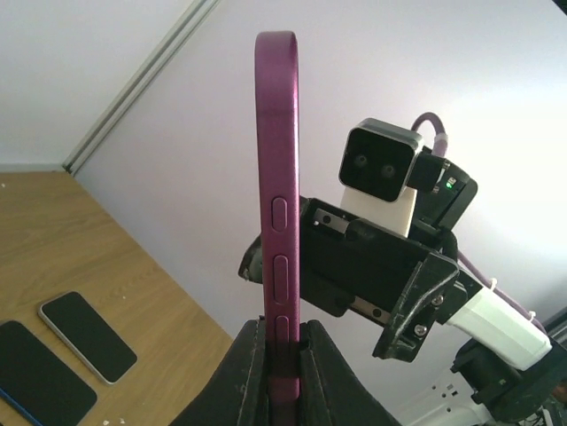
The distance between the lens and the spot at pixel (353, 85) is 71.9 cm.
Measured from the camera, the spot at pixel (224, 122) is 76.3 cm away.
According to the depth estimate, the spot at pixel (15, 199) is 58.6 cm from the camera.
